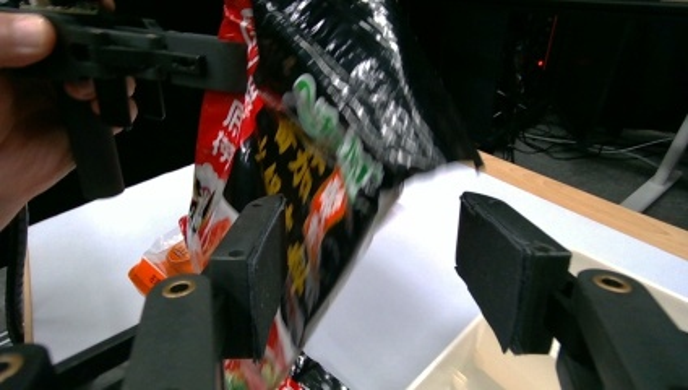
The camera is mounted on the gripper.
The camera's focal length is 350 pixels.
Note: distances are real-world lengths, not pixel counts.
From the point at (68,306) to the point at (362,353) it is 29.8cm.
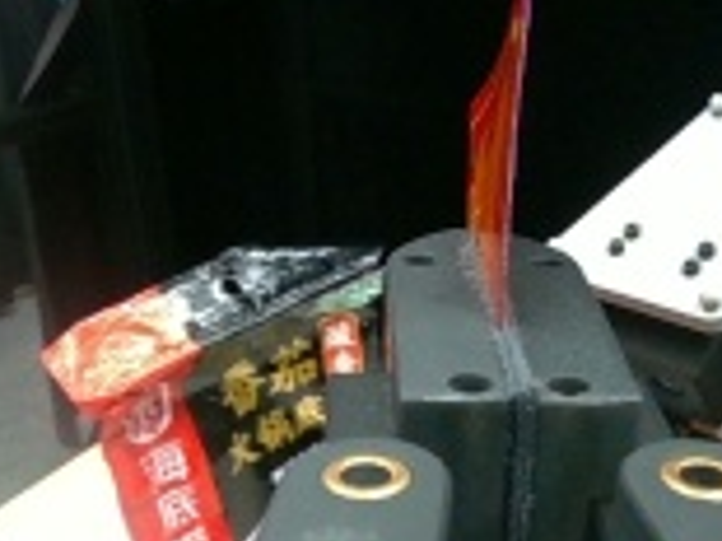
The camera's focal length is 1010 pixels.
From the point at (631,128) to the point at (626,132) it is 0.8cm.
